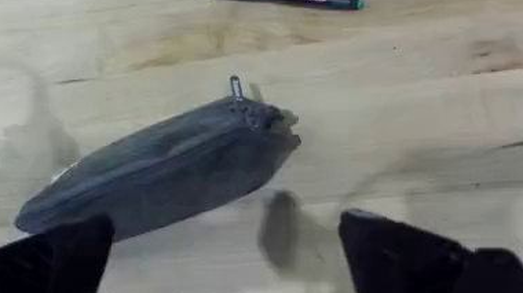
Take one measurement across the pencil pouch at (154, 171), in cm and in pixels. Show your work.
Real size ≈ 8.1 cm
Edges: (134, 133), (180, 219)
Apparent size = sqrt((180 - 134)^2 + (219 - 133)^2) = 98 px
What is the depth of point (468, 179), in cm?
39.4
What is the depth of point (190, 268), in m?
0.45
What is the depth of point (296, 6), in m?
0.43
